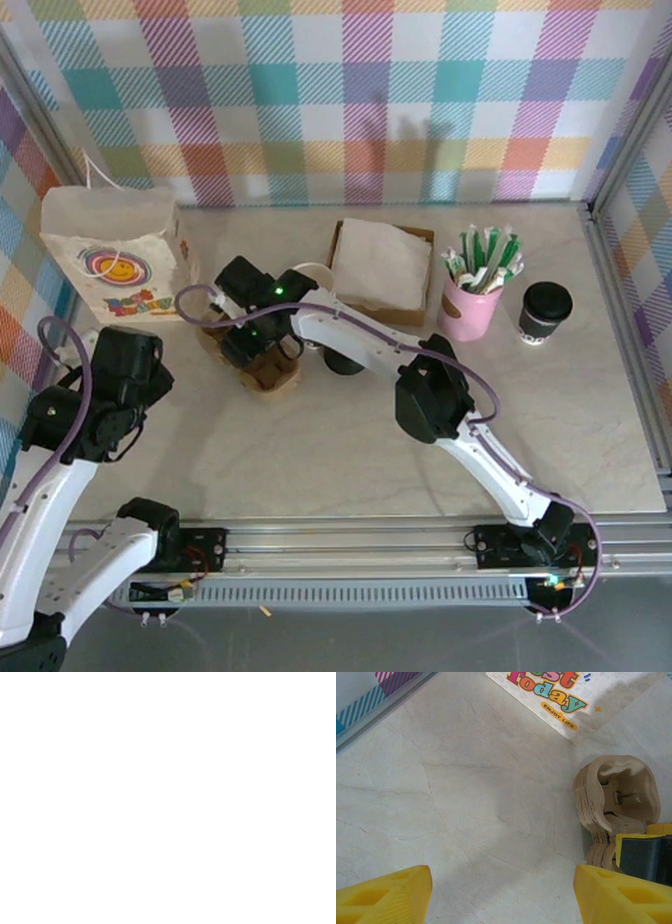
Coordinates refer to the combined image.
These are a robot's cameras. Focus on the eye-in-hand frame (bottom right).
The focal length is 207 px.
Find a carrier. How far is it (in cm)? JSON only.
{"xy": [614, 798], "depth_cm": 32.2}
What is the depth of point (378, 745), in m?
0.305
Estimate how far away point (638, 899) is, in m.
0.070
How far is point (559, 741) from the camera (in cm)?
36.5
